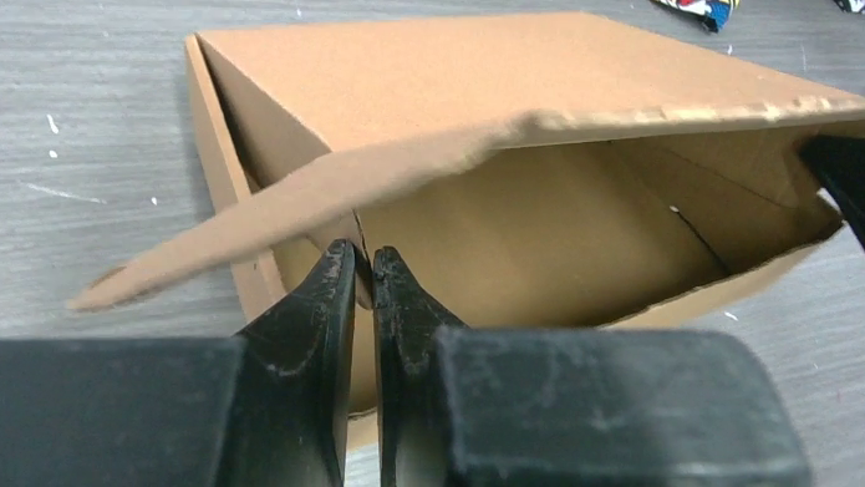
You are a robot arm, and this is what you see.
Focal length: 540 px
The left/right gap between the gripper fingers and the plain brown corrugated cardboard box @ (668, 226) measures 7.4 inches to the right.
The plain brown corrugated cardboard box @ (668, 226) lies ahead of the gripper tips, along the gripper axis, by 4.5 inches.
